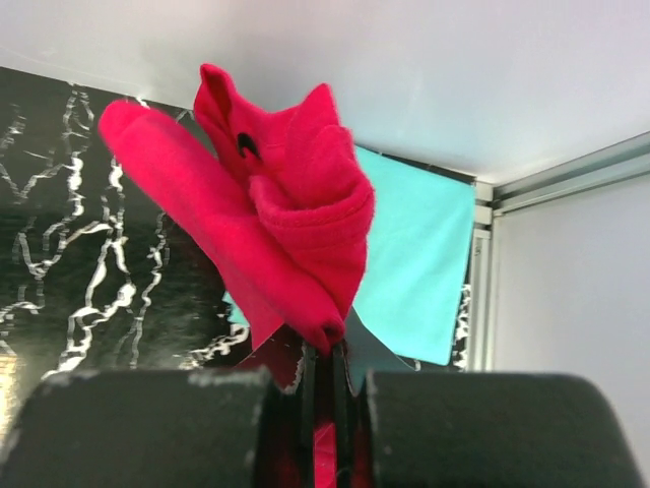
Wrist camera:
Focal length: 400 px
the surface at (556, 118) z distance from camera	325 mm.
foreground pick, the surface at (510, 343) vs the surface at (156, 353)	The surface at (156, 353).
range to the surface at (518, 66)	266 mm.
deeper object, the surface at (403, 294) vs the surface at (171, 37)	The surface at (403, 294).
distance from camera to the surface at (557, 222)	426 mm.
